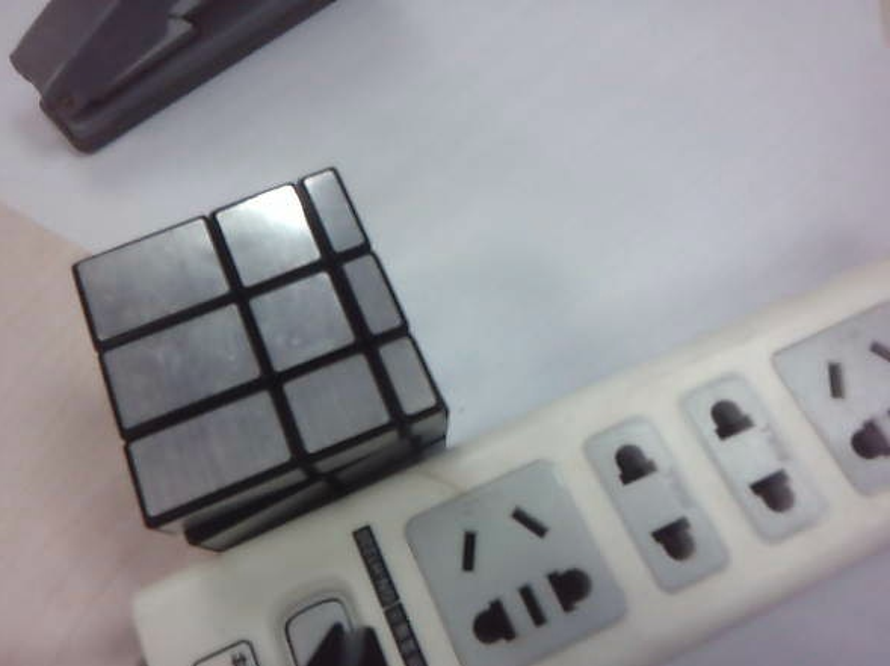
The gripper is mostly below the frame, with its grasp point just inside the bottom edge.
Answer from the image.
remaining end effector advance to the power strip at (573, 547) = 39 mm
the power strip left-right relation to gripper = right
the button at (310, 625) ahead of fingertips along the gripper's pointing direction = 28 mm
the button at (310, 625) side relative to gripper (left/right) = left
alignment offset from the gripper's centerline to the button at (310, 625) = left: 12 mm, then down: 30 mm
